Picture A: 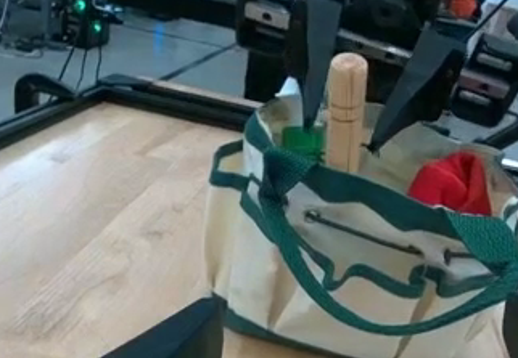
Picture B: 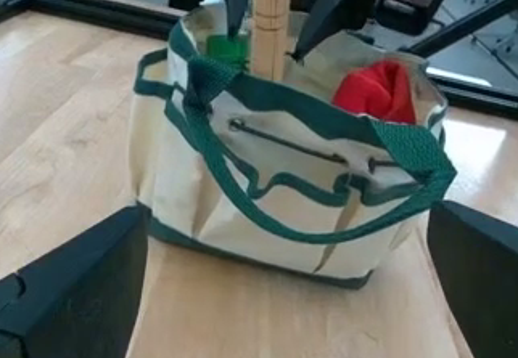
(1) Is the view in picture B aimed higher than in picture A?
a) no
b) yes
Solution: a
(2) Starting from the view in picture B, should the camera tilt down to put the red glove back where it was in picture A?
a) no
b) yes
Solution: a
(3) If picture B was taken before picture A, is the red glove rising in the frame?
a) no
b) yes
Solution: a
